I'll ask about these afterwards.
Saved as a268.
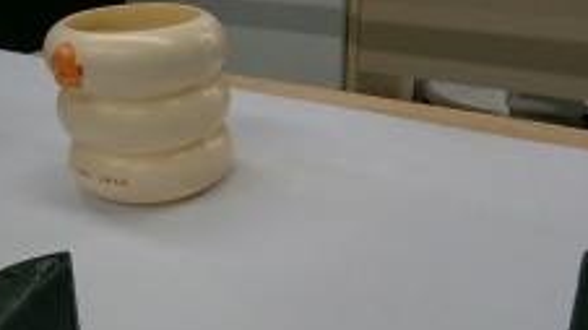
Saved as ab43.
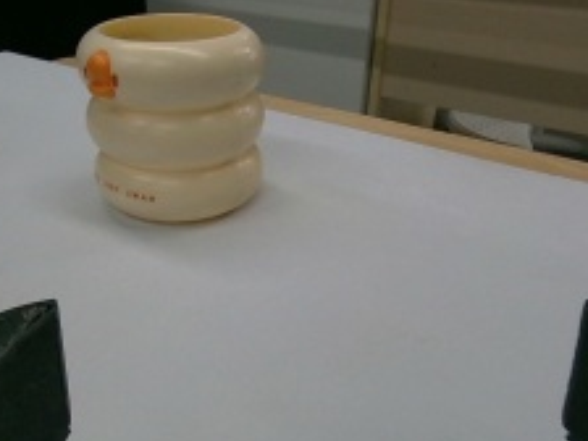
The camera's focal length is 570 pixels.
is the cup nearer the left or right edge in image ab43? Left
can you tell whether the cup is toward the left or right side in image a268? Left
